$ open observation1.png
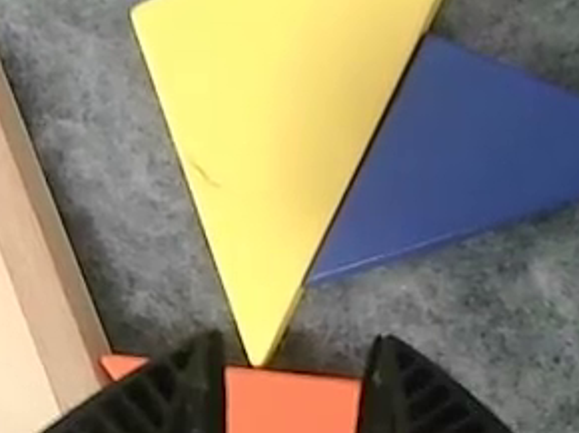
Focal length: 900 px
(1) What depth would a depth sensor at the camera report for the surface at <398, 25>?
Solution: The estimated depth of the surface at <398, 25> from the camera is 6.0 in.
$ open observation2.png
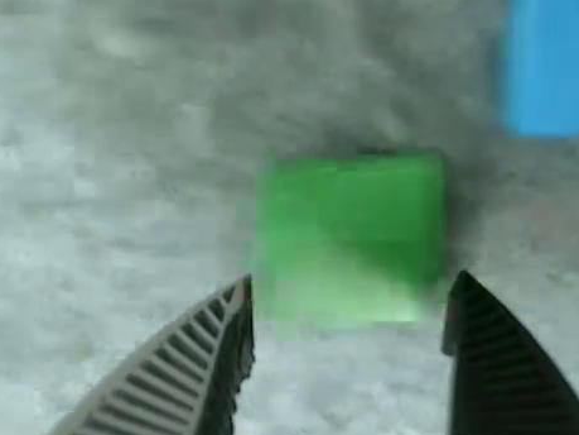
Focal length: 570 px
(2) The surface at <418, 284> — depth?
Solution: Relative to the camera, the surface at <418, 284> sits at a depth of 4.7 in.
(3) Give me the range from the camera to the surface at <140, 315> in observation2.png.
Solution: Seen from the camera, the surface at <140, 315> in observation2.png lies at a depth of 5.5 in.
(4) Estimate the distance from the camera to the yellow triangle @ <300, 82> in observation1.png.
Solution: The yellow triangle @ <300, 82> in observation1.png is at a depth of 6.1 in.
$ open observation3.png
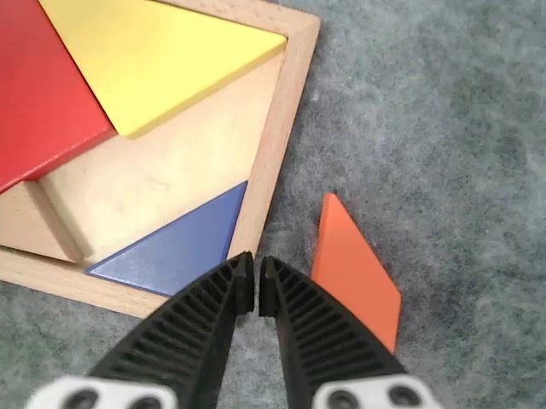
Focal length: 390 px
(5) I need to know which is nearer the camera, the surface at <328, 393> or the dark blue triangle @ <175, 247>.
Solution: Between the surface at <328, 393> and the dark blue triangle @ <175, 247>, the lens is nearest to the surface at <328, 393>.
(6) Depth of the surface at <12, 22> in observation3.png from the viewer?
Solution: The distance from the camera to the surface at <12, 22> in observation3.png is 5.5 in.
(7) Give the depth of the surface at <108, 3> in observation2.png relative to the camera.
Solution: Measured from the camera, the surface at <108, 3> in observation2.png is 4.4 in away.
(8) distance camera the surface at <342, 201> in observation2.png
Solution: The camera sees the surface at <342, 201> in observation2.png at a depth of 4.5 in.
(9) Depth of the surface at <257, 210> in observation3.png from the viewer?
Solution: The surface at <257, 210> in observation3.png appears at a camera distance of 5.6 in.
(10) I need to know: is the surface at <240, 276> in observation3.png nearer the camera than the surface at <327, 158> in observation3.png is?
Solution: Yes.
